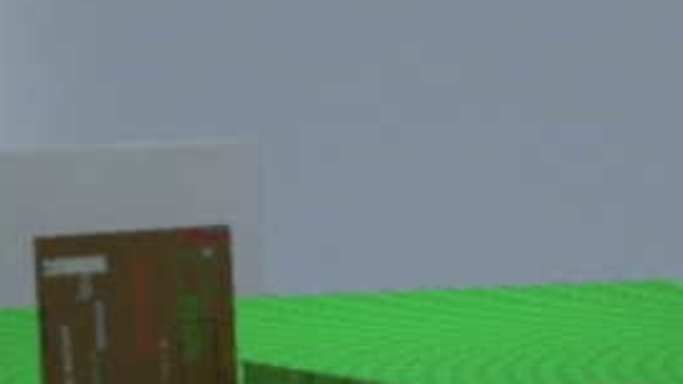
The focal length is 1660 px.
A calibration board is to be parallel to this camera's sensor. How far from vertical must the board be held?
About 5°
